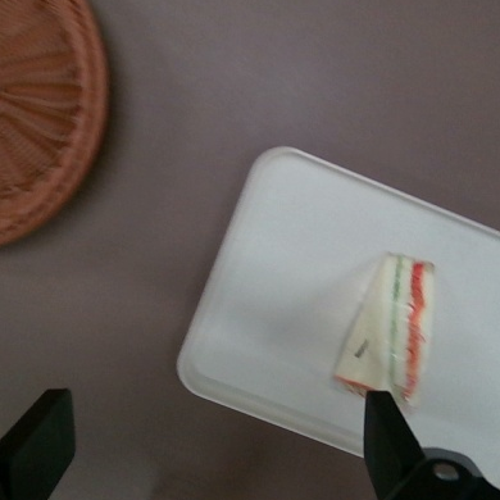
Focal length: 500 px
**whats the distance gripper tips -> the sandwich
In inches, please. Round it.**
roughly 14 inches

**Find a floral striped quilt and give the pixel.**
I'd need a view that shows the floral striped quilt, and this one doesn't.

